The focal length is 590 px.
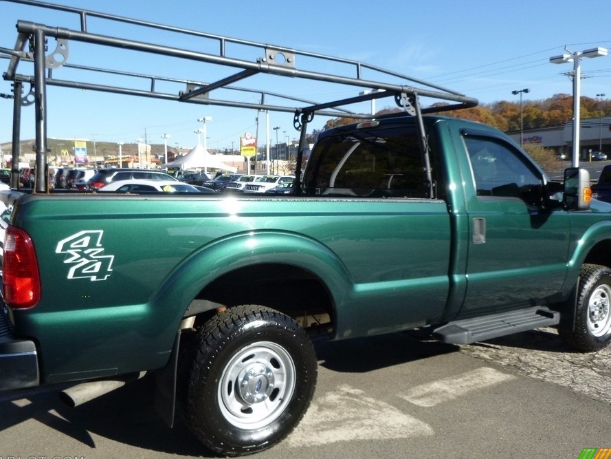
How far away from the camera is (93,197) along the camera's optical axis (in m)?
2.89

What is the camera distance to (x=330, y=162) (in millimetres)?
5546

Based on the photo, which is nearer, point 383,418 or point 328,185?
point 383,418

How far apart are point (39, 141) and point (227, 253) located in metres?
1.20

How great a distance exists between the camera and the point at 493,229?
4360 millimetres

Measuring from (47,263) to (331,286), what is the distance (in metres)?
1.62

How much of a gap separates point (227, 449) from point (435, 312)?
5.77ft

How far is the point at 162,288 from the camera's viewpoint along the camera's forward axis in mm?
3028

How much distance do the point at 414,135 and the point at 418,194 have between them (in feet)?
1.64

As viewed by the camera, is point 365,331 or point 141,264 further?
point 365,331

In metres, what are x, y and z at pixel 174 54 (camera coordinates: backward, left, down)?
(-3.22, 0.72, -0.97)

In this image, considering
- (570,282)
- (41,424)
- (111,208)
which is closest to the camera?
(111,208)

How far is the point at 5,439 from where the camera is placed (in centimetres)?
359

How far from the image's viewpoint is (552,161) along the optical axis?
52.8 m

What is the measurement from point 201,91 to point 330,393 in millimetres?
2435

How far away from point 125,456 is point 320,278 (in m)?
1.51

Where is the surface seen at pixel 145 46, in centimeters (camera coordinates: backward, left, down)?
(-317, 87, -99)

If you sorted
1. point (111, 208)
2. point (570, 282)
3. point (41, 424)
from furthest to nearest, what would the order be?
point (570, 282), point (41, 424), point (111, 208)

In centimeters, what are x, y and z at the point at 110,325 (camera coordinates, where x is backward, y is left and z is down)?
(-293, 97, 48)

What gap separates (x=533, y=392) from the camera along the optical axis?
176 inches

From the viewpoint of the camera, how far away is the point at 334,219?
359 cm

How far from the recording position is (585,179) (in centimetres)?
474

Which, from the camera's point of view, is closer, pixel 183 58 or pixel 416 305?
pixel 183 58
